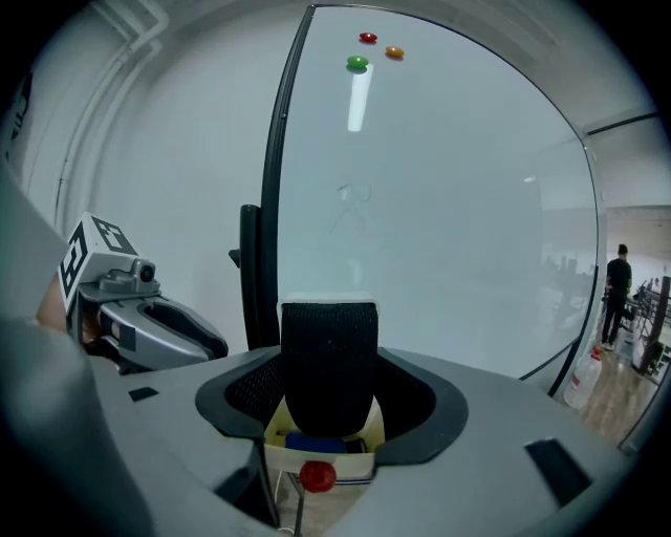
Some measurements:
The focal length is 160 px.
- front-most of the eraser at 327,351, the whiteboard at 451,211: eraser
- dist the surface at 373,220 to the whiteboard at 451,211 (cm): 9.5
- true distance the eraser at 327,351 to the surface at 349,176 (cm): 15.7
